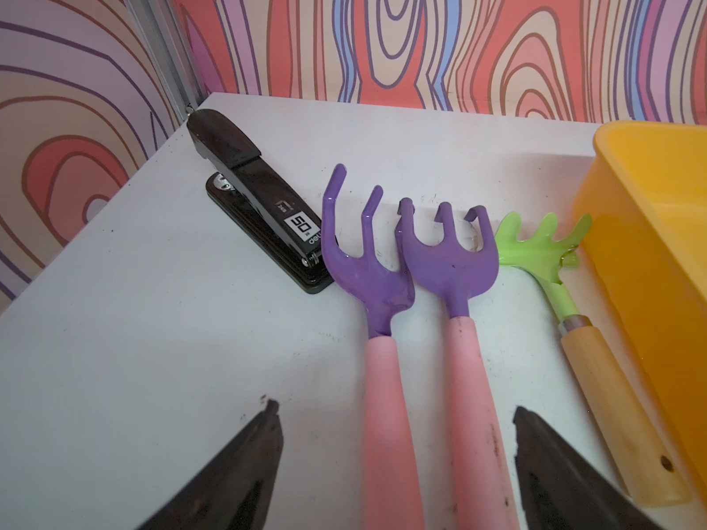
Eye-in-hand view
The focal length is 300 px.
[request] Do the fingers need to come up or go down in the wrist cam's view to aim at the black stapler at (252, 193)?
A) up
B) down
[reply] A
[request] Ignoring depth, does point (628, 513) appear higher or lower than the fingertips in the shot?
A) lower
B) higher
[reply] A
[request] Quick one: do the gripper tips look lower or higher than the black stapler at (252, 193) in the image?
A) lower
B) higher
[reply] A
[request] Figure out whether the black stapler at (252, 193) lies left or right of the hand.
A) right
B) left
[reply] B
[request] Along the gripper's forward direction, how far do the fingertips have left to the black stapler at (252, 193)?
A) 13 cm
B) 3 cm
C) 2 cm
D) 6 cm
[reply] A
